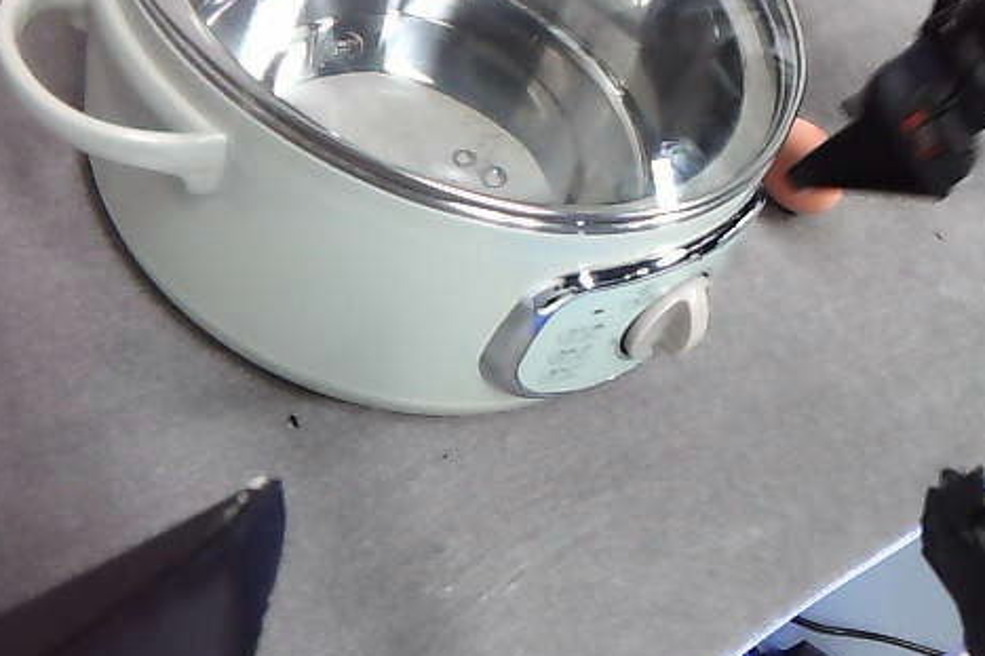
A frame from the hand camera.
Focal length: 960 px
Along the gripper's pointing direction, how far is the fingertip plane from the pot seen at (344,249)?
14.9 cm
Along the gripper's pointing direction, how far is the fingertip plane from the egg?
38.9 cm
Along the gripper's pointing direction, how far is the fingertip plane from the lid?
33.6 cm
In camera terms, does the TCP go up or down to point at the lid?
up
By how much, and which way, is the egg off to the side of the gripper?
right by 10.7 cm
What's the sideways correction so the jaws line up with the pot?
left by 7.6 cm
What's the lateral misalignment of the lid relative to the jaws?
left by 7.2 cm
